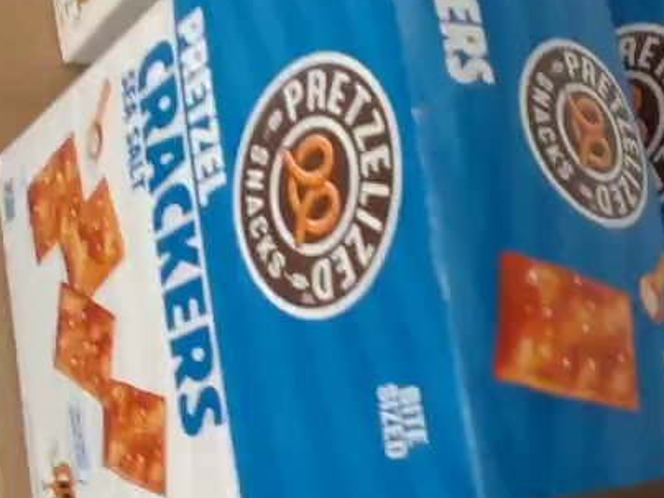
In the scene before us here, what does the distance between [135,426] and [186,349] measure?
3.6cm

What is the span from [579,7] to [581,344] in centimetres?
7.9

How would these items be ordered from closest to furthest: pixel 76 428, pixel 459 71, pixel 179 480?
pixel 459 71, pixel 179 480, pixel 76 428

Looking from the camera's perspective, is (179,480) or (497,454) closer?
(497,454)

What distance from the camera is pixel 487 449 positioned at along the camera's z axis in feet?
0.56

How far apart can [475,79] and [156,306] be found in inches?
4.41

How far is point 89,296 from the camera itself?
29.4 centimetres

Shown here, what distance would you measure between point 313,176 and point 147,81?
79mm

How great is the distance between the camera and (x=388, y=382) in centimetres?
18.9

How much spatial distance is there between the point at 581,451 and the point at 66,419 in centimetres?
18.3

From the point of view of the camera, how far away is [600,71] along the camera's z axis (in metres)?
0.22

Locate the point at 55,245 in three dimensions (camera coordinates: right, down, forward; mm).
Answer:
(-87, -1, 313)

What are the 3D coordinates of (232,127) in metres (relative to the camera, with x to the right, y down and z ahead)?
(-0.024, -0.029, 0.235)

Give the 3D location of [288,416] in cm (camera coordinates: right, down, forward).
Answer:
(-0.9, 3.6, 21.5)

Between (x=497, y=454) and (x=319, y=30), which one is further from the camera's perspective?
(x=319, y=30)

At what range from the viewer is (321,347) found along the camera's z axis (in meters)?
0.21

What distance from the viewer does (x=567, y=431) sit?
0.582 feet

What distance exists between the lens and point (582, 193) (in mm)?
198

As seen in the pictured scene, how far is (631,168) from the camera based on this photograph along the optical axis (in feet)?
0.70

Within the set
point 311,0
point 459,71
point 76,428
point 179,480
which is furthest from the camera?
point 76,428

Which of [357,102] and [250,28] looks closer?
[357,102]

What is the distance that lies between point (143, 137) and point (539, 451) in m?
0.14

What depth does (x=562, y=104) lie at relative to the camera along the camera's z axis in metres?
0.20
